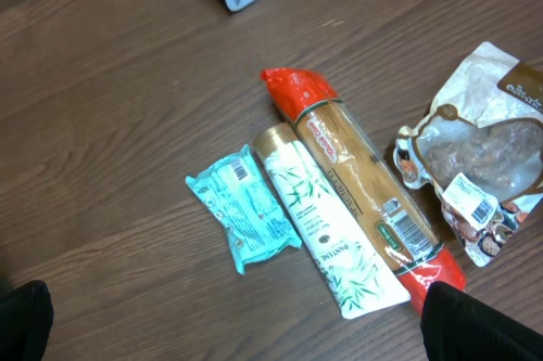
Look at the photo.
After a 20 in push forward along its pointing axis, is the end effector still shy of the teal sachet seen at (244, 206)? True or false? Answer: False.
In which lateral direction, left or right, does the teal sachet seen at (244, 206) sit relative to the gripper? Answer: Right, as far as I can tell.
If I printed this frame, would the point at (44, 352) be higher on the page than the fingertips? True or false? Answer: False.
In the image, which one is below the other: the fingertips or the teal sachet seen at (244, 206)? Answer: In the image, the fingertips are below the teal sachet seen at (244, 206).
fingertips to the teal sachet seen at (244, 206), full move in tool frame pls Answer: Shift 0.6 in right, 5.0 in down and 10.3 in forward.
